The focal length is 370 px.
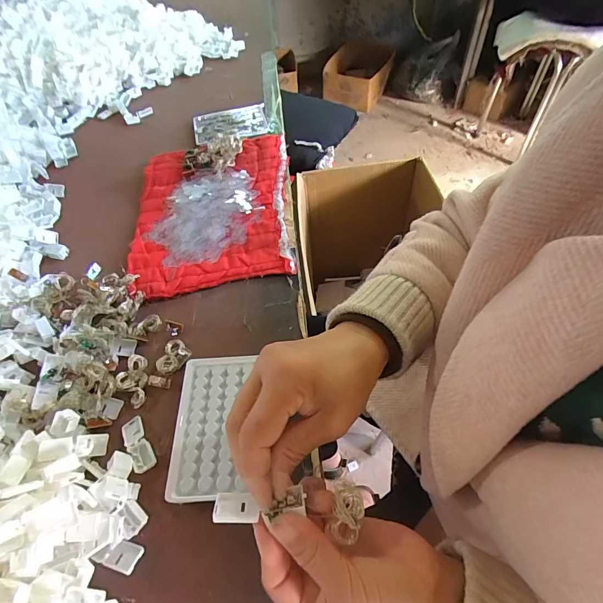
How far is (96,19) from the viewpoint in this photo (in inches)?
32.94

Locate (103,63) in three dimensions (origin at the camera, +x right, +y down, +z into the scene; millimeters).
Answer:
(-417, -500, 772)

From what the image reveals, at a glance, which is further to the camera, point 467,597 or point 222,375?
point 222,375

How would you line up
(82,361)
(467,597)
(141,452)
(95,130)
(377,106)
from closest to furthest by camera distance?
(467,597), (141,452), (82,361), (95,130), (377,106)

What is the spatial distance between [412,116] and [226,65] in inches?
52.59

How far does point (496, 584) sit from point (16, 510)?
0.341 m

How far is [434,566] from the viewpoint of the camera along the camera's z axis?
0.731 feet

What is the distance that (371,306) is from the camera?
27.1cm

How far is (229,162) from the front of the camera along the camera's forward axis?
1.929 feet

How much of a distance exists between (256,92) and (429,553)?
3.133 feet

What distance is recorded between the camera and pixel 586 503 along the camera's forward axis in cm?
17.3

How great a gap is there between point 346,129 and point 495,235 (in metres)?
0.966

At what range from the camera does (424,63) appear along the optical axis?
6.204 feet

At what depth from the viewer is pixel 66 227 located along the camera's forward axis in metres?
0.566

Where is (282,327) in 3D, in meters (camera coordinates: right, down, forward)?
(-0.022, 0.029, 0.420)

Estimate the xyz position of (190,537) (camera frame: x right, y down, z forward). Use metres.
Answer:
(-0.093, 0.199, 0.309)

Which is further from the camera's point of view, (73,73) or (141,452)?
(73,73)

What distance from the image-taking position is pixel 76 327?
409 millimetres

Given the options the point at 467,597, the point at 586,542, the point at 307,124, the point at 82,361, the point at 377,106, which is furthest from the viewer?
the point at 377,106

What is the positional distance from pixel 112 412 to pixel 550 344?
1.254ft

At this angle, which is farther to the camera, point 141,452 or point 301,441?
point 141,452

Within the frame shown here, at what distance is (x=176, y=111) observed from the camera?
28.90 inches

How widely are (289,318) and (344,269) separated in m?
0.815
